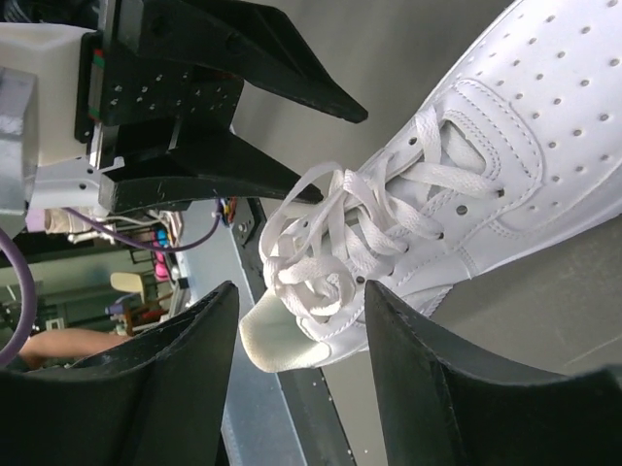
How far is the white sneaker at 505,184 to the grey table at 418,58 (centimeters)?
14.6 centimeters
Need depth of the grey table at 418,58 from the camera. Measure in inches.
9.4 inches
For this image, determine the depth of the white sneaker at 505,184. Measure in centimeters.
12.8 centimeters
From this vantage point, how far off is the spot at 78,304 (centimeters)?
507.3 centimeters
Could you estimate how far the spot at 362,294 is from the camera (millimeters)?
167 millimeters
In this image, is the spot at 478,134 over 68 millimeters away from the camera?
yes
